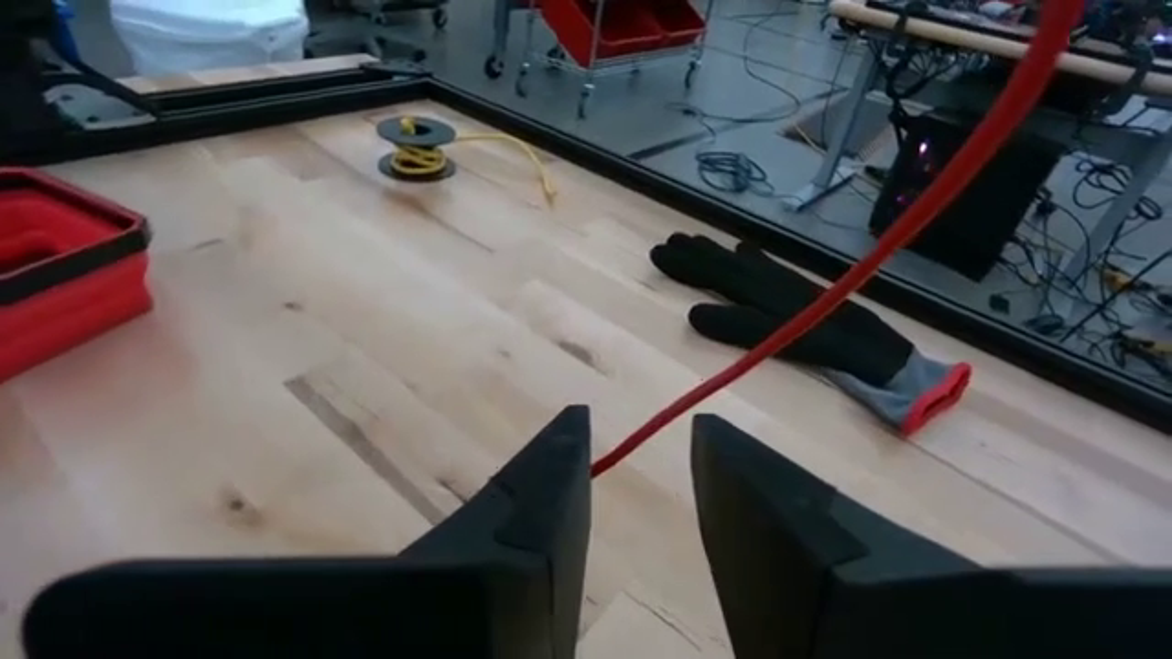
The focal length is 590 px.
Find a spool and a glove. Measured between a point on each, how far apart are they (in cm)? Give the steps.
Spool: at (416, 163), depth ~ 51.3 cm
Glove: at (852, 348), depth ~ 37.3 cm
Difference across the image ~ 35.2 cm
Depth difference = 51.3 - 37.3 = 14.0 cm
Straight-line distance = sqrt(difference across the image**2 + depth difference**2) = sqrt(35.2**2 + 14.0**2) = 37.9 cm
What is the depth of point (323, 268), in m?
0.389
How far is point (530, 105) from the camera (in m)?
3.025
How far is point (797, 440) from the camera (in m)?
0.323
